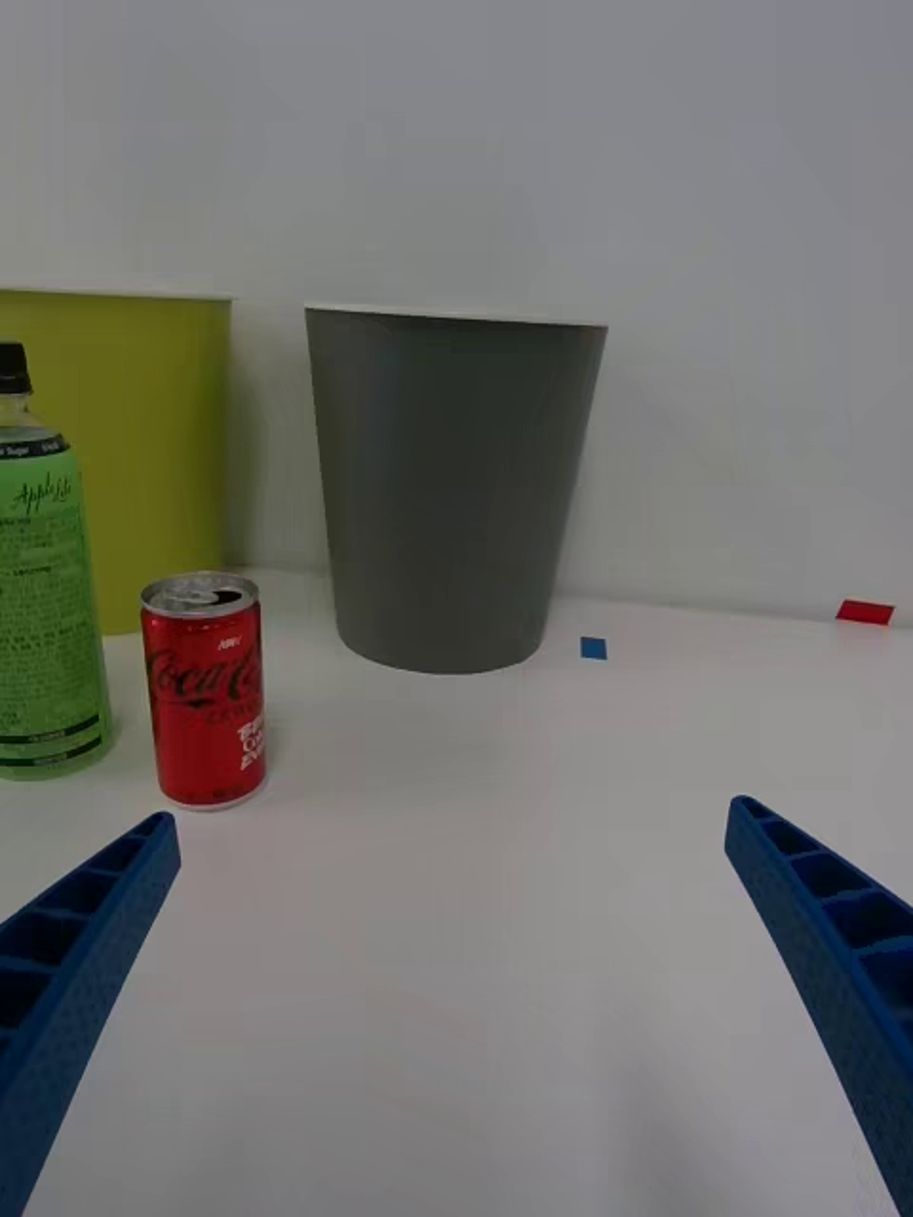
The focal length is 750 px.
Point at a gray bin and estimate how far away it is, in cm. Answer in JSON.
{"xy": [455, 491], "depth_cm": 45.4}
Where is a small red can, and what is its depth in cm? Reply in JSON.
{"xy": [208, 695], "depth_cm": 33.4}
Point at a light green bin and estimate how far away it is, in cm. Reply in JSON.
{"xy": [115, 447], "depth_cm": 47.6}
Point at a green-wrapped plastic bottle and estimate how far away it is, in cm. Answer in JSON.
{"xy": [42, 618], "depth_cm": 34.4}
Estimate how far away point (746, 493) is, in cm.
62.0
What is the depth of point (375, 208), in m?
0.56
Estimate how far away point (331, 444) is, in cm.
47.5
